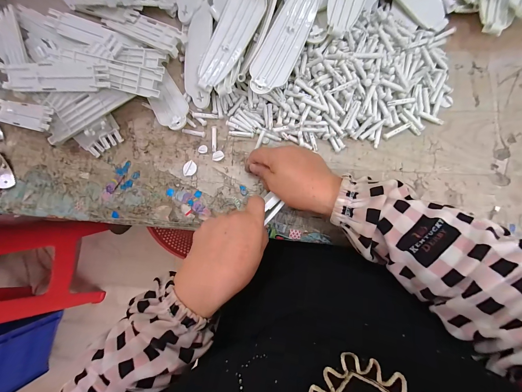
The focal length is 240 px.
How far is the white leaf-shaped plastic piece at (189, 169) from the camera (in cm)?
36.6
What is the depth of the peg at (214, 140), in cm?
36.7
